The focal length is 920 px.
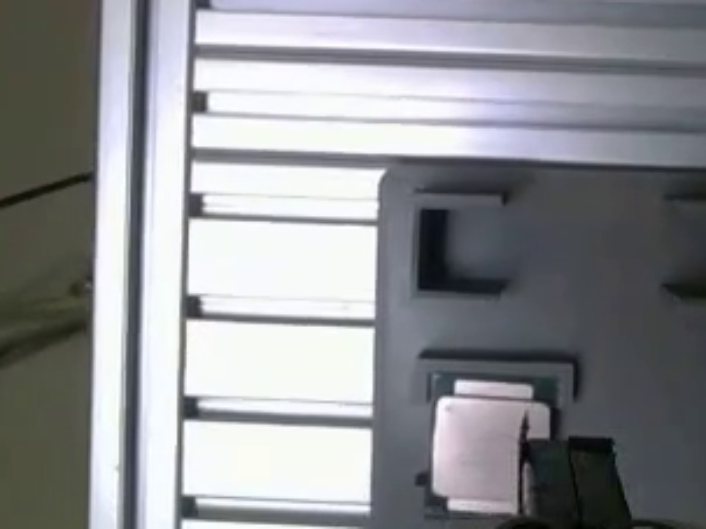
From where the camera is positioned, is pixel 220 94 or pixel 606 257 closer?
pixel 606 257

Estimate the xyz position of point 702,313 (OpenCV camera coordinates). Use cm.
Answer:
(11.9, 1.7, 30.2)

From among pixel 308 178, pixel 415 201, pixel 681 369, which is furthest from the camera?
pixel 308 178

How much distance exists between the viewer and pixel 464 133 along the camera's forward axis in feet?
1.143

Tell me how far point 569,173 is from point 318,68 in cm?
10.4

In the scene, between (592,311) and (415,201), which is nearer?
(415,201)

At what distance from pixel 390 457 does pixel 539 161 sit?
0.415 feet

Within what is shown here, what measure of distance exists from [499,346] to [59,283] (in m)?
1.020

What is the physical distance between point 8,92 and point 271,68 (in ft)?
3.291

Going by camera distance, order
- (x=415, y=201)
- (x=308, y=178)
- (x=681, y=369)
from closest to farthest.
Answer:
(x=415, y=201)
(x=681, y=369)
(x=308, y=178)

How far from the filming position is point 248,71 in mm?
360

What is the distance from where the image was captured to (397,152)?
0.354 metres

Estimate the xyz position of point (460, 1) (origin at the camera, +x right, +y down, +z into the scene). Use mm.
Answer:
(41, -101, 344)

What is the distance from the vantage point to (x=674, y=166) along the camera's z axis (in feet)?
1.103

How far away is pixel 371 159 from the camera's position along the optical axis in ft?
1.168

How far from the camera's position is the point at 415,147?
35.2 cm

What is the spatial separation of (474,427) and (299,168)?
11.8 centimetres

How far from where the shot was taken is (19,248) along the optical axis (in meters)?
1.277

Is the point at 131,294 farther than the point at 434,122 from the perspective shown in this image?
Yes

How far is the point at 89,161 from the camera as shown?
1.249 m

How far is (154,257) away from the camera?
1.229ft

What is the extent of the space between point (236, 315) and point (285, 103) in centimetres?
8.5

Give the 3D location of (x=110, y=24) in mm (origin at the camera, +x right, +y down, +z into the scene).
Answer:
(-93, -93, 367)
